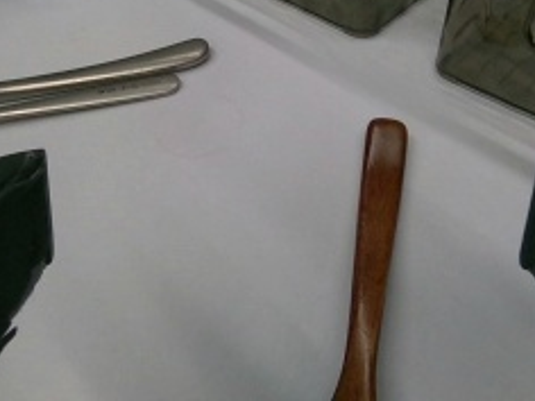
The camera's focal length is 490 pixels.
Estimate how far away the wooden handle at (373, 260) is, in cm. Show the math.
Actual size ≈ 1.1 cm
Opposite edges: (354, 258), (390, 263)
Size in pixels = √((390 - 354)² + (263 - 258)²) = 36 px
Depth = focal length × actual size / size in pixels = 490 × 1.1 / 36 = 15.0 cm
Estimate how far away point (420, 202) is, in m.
0.176
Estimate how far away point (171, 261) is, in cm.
17.2
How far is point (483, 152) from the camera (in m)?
0.188
